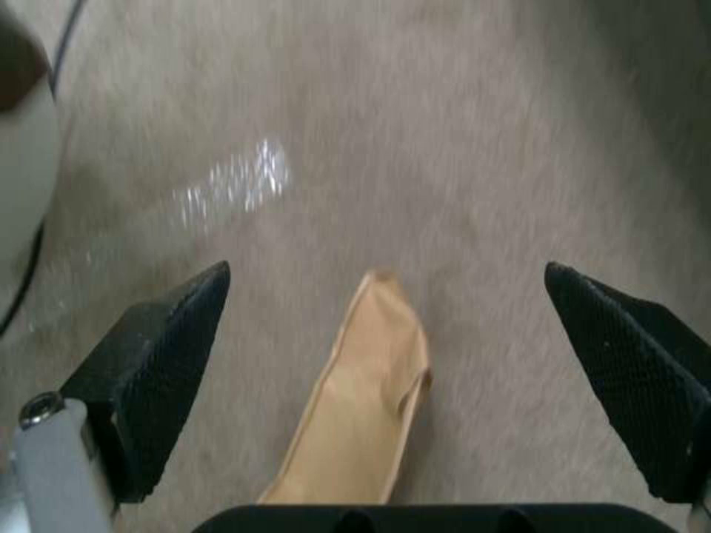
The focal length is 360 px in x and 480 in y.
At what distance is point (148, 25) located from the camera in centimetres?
54.8

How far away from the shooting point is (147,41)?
1.760 ft

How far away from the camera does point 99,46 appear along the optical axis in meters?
0.541

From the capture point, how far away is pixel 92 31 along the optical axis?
1.816 feet

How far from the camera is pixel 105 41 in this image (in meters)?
0.544

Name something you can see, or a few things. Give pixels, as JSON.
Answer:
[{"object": "tan paper bag", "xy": [364, 400]}]
